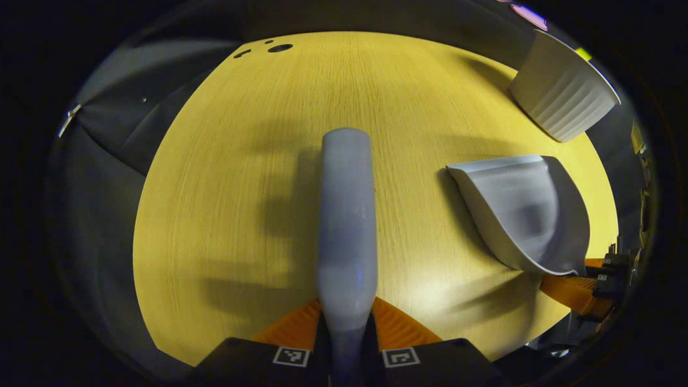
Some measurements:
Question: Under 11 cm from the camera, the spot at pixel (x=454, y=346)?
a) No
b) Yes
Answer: b) Yes

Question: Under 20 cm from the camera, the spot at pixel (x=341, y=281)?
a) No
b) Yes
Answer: b) Yes

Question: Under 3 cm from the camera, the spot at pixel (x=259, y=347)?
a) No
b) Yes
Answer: a) No

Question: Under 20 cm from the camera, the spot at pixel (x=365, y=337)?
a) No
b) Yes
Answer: b) Yes

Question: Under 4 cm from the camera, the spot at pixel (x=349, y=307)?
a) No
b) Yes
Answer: a) No

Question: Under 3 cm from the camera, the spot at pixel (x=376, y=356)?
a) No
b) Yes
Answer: a) No

